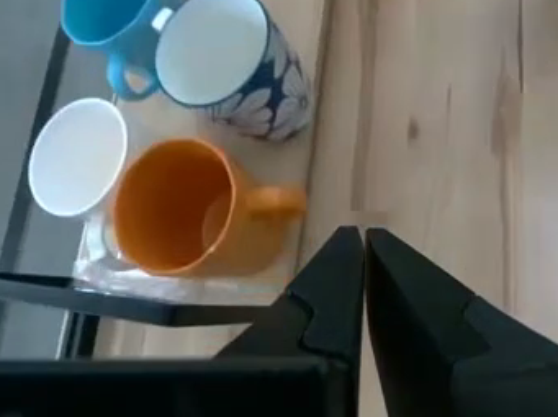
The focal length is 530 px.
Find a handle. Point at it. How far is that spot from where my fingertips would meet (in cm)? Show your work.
Where the fingertips would meet: at (362, 249), depth ≈ 11.0 cm
Handle: at (274, 201), depth ≈ 31.4 cm
Ahead = object depth − fingertip depth = 31.4 − 11.0 = 20.4 cm
Right of the fingertips ≈ -3.4 cm
Down from the fingertips ≈ 0.8 cm
Straight-line distance = √(ahead² + right² + down²) = √(20.4² + (-3.4)² + 0.8²) = 20.7 cm
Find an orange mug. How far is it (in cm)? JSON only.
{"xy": [202, 223], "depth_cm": 40.8}
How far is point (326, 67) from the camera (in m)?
0.477
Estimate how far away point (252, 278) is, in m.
0.392
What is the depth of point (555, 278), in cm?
36.4
